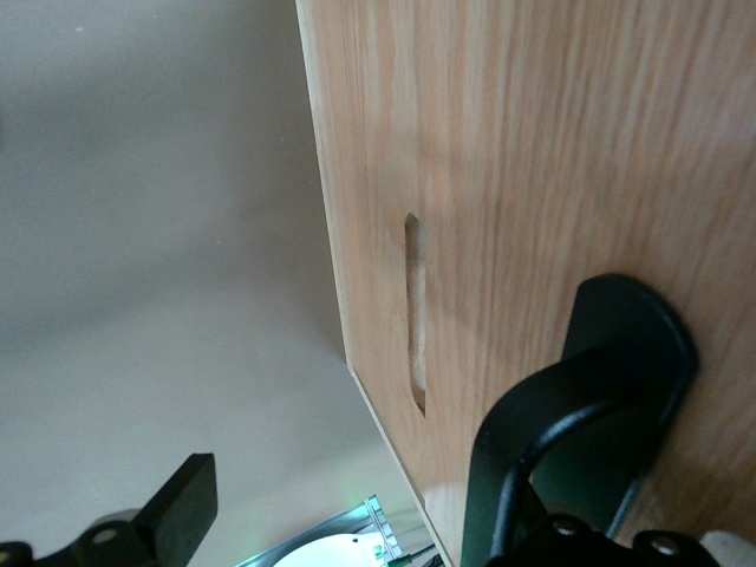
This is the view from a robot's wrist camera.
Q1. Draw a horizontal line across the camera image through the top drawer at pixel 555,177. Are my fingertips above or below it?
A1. Below

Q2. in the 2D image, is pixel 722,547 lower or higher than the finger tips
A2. Lower

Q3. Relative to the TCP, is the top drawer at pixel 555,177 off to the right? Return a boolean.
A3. True

